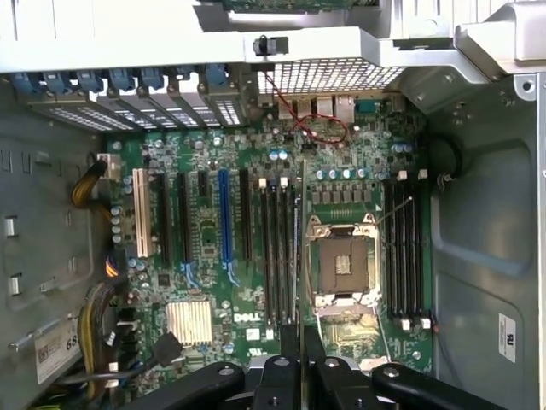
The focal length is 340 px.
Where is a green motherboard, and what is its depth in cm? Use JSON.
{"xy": [213, 282], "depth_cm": 34.3}
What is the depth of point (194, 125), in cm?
32.5
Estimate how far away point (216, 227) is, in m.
0.342
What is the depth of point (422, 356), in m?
0.350
